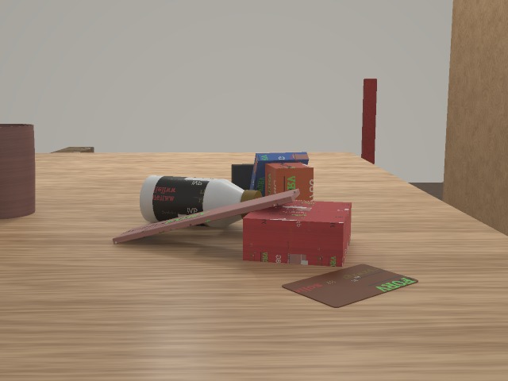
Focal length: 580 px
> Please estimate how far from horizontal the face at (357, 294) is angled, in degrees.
0
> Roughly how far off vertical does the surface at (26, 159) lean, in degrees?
2
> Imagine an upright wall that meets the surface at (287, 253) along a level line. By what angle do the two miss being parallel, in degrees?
0
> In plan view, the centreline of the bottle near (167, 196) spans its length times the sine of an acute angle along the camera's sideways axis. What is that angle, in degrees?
70
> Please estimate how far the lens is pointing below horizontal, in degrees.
9
